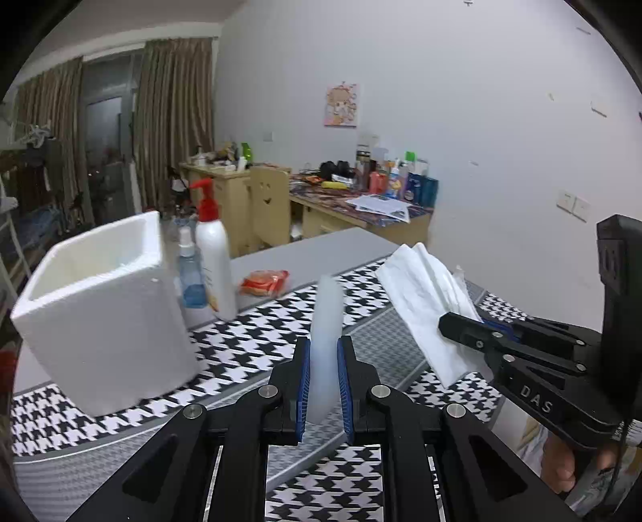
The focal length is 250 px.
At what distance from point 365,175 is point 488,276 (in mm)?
812

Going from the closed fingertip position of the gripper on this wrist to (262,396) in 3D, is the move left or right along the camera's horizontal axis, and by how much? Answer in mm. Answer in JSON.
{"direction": "left", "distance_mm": 21}

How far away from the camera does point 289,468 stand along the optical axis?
0.582 ft

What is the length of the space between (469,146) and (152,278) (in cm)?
125.3

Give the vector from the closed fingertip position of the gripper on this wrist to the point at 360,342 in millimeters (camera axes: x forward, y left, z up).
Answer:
(199, -51, -52)

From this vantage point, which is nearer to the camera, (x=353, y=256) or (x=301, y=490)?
(x=301, y=490)

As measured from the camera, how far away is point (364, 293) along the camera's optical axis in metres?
0.43

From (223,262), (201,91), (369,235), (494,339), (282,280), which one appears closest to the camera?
(494,339)

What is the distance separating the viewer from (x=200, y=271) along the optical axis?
0.33 meters

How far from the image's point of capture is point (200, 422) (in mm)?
61

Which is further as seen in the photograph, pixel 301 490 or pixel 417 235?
pixel 417 235

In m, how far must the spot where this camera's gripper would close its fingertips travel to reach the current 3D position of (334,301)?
0.03

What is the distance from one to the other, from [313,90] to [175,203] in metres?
2.10

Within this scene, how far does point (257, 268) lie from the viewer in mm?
474

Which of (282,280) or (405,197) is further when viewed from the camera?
(405,197)

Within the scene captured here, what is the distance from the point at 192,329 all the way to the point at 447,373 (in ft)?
1.06

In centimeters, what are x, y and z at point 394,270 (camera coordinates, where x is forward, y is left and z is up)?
(20.3, -6.0, 0.8)

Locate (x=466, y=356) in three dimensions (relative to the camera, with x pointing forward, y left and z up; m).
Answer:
(0.153, -0.105, -0.056)

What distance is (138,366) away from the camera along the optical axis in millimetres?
181

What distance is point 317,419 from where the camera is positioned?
110 millimetres

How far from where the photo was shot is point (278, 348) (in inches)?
12.13

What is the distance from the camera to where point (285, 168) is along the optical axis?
1.89 m

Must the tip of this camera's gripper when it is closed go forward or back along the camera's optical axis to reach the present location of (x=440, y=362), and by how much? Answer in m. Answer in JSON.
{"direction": "forward", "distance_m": 0.027}

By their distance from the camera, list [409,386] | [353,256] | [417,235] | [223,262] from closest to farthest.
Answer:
[409,386] < [223,262] < [353,256] < [417,235]

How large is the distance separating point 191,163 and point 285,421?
119.19 inches

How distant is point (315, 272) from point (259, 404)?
1.340 feet

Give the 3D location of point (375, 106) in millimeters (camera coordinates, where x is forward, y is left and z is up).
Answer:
(1149, -302, 1000)
